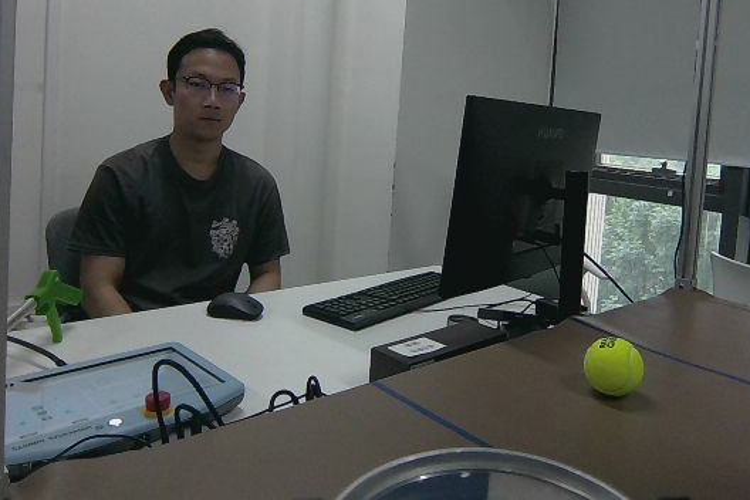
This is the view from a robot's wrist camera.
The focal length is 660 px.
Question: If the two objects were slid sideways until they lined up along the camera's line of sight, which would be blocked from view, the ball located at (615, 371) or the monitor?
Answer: The monitor

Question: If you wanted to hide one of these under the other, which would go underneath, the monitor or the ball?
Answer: The ball

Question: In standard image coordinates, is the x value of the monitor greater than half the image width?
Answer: Yes

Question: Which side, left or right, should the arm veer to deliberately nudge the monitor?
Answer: Right

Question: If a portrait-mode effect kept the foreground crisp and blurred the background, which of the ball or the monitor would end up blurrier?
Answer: The monitor

